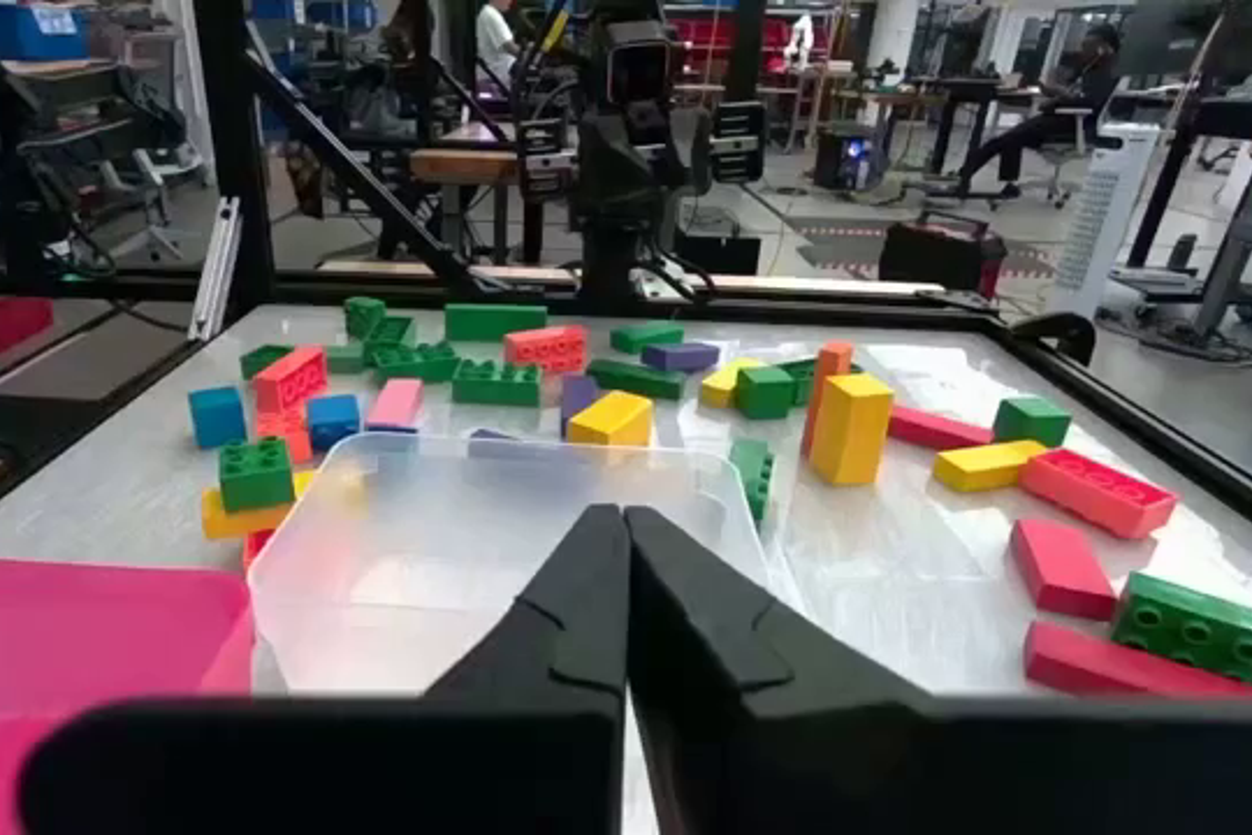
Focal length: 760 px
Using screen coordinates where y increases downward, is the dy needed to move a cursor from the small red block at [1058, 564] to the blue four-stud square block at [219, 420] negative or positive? Negative
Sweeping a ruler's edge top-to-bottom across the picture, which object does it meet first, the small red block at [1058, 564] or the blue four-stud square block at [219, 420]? The blue four-stud square block
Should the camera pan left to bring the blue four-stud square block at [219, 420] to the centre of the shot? Yes
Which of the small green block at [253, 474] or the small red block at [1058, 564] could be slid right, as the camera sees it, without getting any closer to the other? The small red block
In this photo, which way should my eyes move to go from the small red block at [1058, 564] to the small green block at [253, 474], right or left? Left
